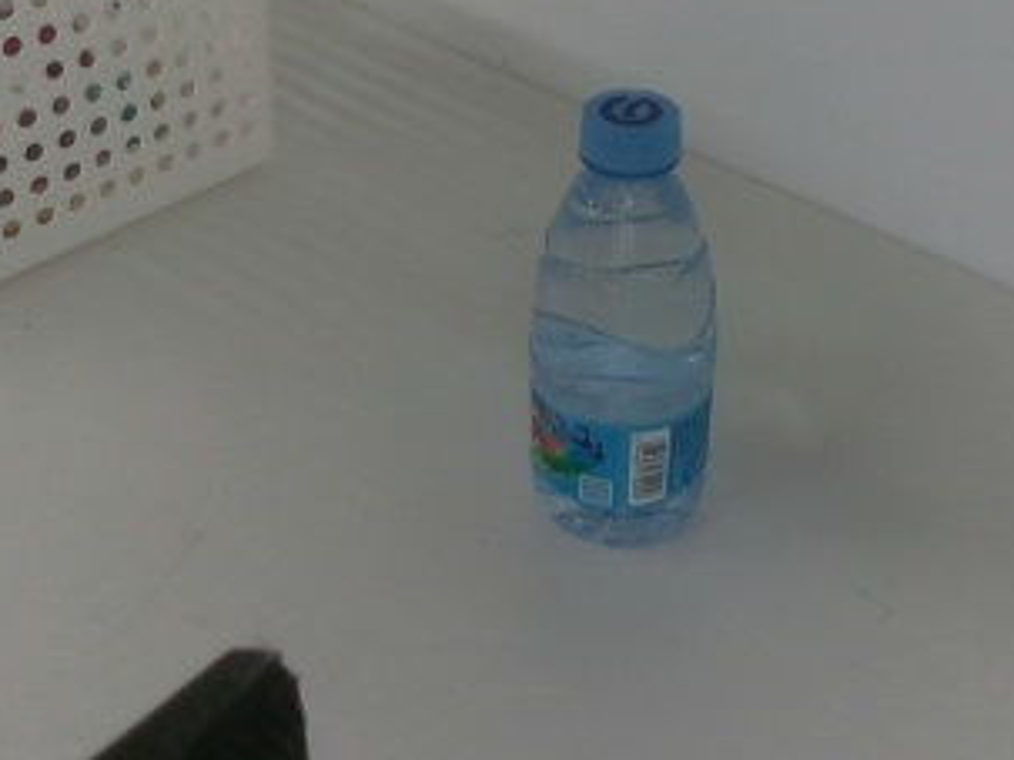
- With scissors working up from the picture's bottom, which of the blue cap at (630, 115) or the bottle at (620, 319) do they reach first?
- the bottle
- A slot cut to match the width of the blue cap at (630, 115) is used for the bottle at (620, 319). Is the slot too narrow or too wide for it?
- too narrow
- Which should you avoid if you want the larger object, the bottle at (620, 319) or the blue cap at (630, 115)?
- the blue cap
